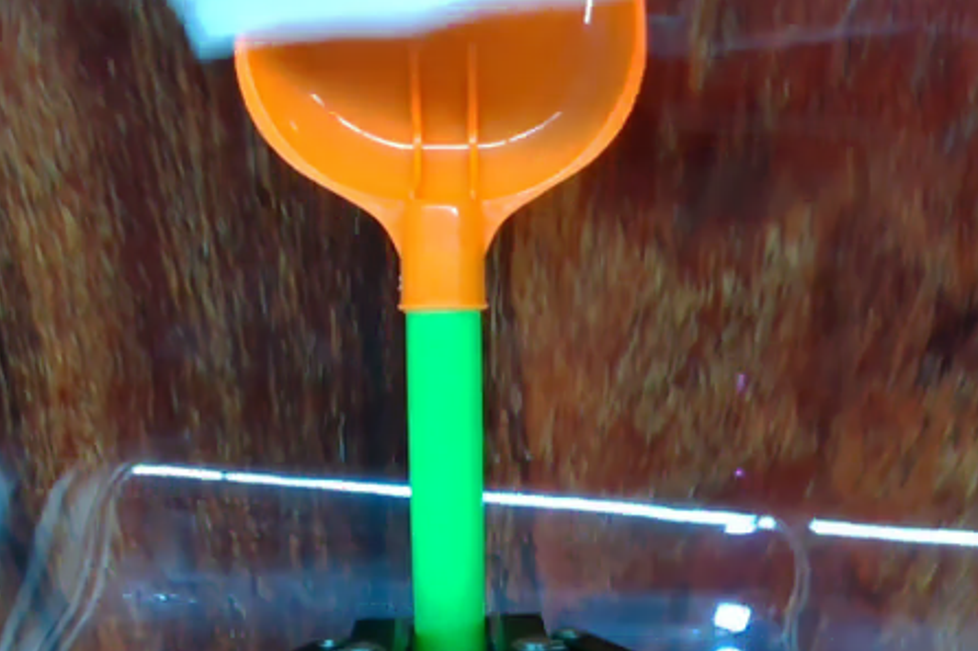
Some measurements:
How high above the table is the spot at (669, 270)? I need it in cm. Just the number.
0
